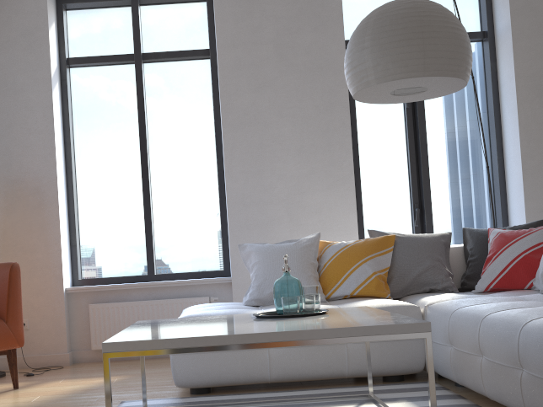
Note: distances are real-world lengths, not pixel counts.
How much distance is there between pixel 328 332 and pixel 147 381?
238 centimetres

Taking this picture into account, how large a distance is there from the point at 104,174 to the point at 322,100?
6.24 ft

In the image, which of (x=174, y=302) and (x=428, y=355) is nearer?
(x=428, y=355)

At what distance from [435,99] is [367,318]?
13.2 ft

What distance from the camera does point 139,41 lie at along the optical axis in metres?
6.21

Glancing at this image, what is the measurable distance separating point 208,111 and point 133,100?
2.09 feet

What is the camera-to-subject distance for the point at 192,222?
623 cm

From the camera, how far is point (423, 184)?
20.5 ft

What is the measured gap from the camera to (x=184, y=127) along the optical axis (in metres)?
6.29

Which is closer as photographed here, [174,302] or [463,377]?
[463,377]

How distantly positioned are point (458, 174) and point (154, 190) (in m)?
2.55

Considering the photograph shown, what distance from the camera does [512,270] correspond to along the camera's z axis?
4.38 m

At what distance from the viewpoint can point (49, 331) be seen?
5.61 m

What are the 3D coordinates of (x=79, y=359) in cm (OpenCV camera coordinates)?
(-151, 123, 574)

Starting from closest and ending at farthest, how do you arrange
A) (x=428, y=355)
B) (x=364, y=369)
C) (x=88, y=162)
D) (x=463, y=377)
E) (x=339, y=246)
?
(x=428, y=355)
(x=463, y=377)
(x=364, y=369)
(x=339, y=246)
(x=88, y=162)

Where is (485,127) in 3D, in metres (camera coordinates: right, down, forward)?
(1.78, -0.63, 6.46)

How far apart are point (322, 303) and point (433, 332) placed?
0.85 meters

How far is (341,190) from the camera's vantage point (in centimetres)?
587

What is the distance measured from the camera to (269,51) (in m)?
5.92

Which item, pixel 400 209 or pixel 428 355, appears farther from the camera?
pixel 400 209

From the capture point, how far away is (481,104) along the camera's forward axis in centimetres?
648

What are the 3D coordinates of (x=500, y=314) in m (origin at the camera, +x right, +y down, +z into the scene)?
(0.91, 0.45, 3.04)

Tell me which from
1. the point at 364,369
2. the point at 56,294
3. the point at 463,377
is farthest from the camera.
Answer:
the point at 56,294
